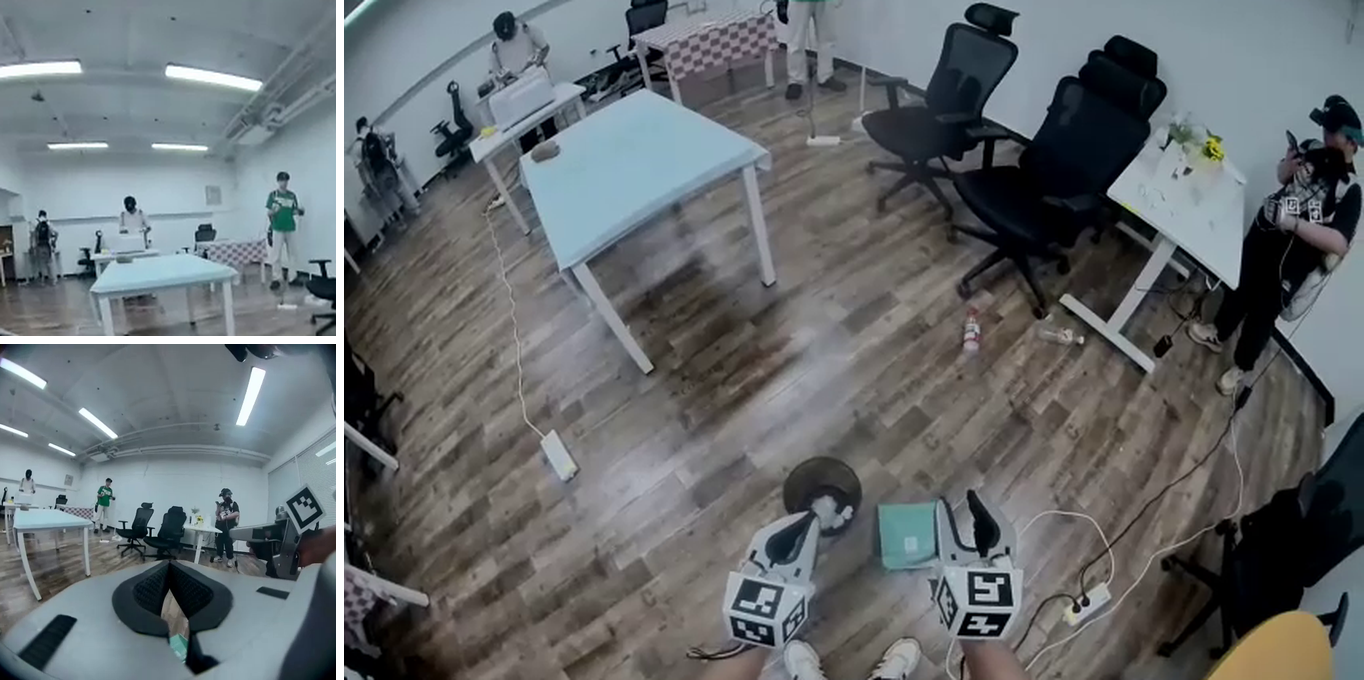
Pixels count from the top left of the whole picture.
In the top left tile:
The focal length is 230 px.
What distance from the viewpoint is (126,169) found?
6336mm

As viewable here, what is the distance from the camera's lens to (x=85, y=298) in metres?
3.542

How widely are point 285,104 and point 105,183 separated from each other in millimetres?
4533

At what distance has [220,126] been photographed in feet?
17.479

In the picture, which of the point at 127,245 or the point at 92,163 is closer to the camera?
the point at 127,245

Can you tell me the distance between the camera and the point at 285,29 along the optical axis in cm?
280.4

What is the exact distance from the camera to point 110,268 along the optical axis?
1779 millimetres

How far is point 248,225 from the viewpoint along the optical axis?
17.815ft

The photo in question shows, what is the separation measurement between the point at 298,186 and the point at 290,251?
1.217 m

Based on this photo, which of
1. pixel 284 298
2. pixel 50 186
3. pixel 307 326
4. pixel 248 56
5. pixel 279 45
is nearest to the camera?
pixel 307 326

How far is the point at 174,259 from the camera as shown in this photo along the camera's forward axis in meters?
1.987

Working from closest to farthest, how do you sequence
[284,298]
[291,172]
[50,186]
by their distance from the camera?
[284,298], [291,172], [50,186]

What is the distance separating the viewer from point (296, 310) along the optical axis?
6.304ft

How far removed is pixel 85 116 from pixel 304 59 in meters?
4.213

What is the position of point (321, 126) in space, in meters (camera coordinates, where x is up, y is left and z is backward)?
(0.778, -2.307, -3.202)

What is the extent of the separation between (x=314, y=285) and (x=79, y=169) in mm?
5900

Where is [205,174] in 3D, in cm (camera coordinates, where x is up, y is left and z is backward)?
(-15.3, -99.2, -649.9)

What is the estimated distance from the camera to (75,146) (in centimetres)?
497.3

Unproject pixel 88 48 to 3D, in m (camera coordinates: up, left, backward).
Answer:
(1.707, 1.189, -3.503)

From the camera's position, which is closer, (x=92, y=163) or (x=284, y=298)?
(x=284, y=298)

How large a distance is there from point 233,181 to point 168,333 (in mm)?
5084

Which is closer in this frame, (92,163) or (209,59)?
(209,59)

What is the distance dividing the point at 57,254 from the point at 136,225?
117.96 inches
